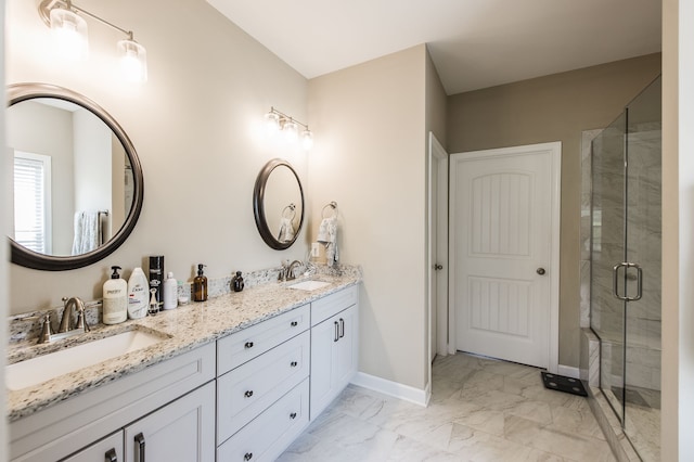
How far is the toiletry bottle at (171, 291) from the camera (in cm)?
153.4
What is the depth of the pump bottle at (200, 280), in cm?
169.6
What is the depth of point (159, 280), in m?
1.494
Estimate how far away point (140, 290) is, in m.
1.382
